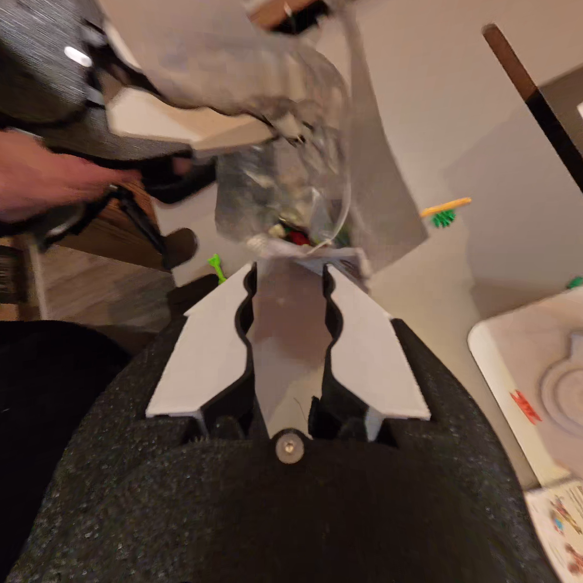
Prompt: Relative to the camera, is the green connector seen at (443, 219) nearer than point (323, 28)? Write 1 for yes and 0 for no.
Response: 1

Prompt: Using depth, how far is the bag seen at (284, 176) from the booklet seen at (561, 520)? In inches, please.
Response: Approximately 18.3 inches.

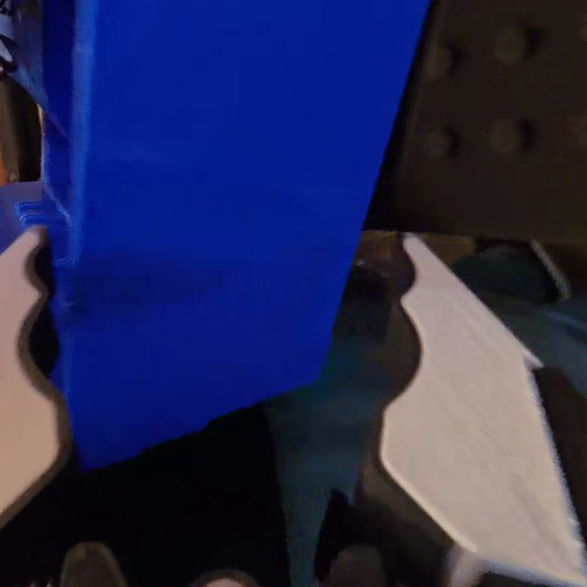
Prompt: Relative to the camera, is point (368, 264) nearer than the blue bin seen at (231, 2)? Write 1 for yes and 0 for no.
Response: 0

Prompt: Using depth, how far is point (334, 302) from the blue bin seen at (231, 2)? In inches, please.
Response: Approximately 4.0 inches.

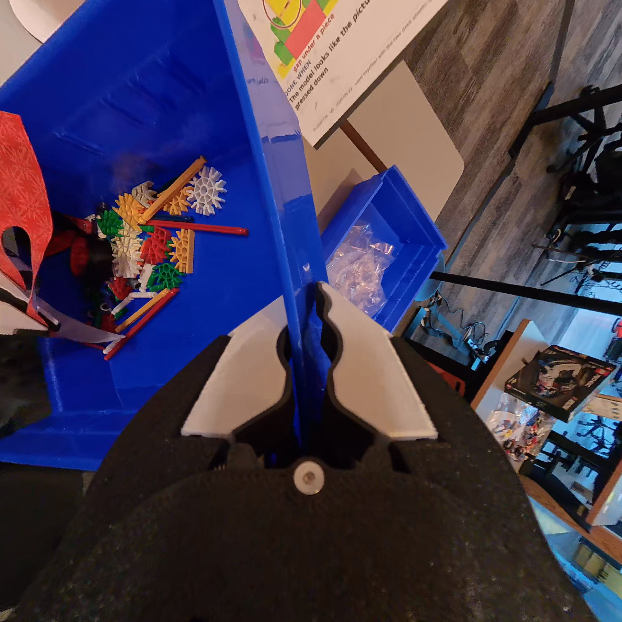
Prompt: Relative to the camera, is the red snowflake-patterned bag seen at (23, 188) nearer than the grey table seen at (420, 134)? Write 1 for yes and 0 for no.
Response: 1

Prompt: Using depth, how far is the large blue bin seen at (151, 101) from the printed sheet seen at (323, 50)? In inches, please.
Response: Approximately 6.0 inches.

